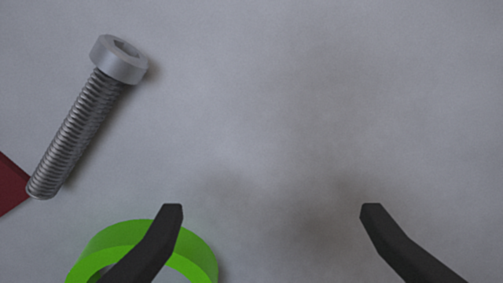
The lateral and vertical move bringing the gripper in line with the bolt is 9 centimeters to the left and 3 centimeters up.
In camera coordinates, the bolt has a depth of 14 centimeters.
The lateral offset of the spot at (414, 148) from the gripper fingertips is 10 centimeters to the right.
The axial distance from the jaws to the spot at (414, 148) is 7 centimeters.
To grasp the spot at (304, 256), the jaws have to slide right.
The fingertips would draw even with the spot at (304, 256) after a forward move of 6 centimeters.
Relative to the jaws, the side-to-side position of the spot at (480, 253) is 17 centimeters to the right.
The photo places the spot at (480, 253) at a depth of 22 centimeters.
